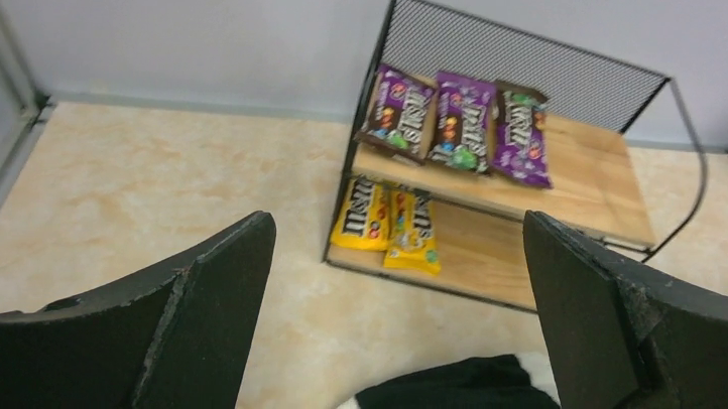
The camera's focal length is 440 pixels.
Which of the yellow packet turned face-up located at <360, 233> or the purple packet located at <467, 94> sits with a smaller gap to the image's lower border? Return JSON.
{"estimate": "the yellow packet turned face-up"}
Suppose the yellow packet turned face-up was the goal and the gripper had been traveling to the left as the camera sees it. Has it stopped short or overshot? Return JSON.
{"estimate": "stopped short"}
